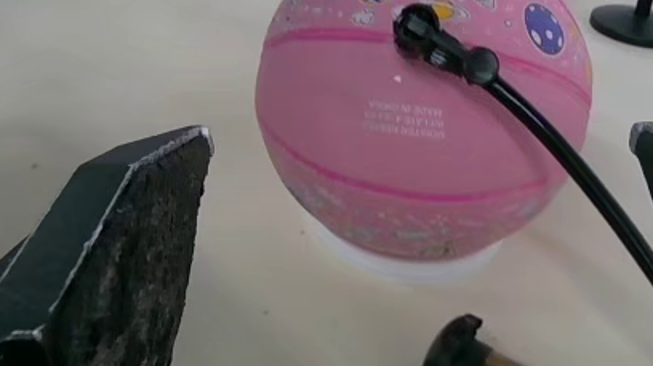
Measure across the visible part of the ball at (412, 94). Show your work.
Actual span ≈ 15.9 cm
Edge pixels: (256, 94), (591, 94)
Apparent span = 591 - 256 = 335 px
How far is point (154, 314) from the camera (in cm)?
7.7
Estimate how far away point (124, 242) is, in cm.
6.9
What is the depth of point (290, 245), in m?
0.334
